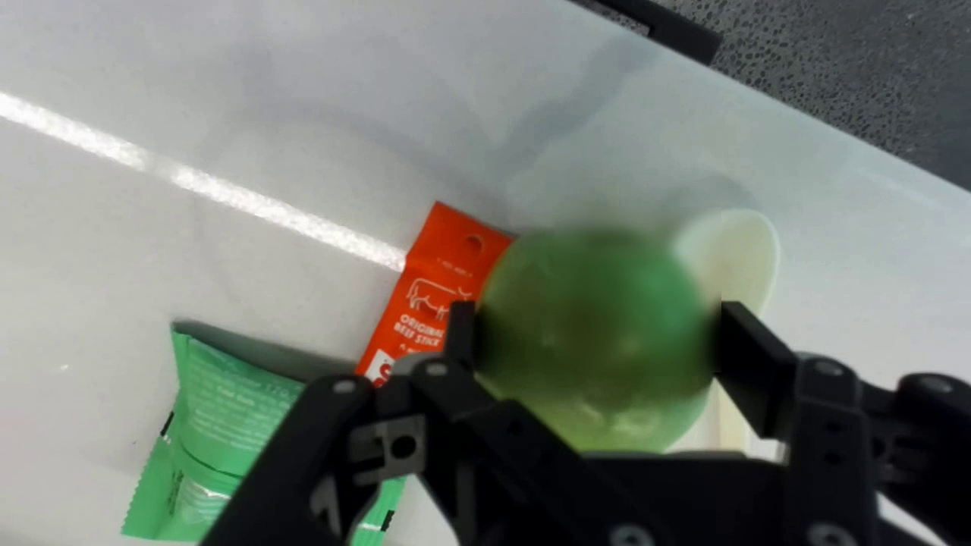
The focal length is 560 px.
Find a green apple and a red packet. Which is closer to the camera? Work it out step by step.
Green apple: at (595, 347), depth ≈ 13.3 cm
Red packet: at (457, 251), depth ≈ 18.6 cm
Comparison: 13.3 < 18.6
Closer: green apple
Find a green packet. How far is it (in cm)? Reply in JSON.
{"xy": [234, 400], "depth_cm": 19.3}
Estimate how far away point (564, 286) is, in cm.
13.7
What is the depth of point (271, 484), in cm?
8.7
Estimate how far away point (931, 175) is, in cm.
18.3
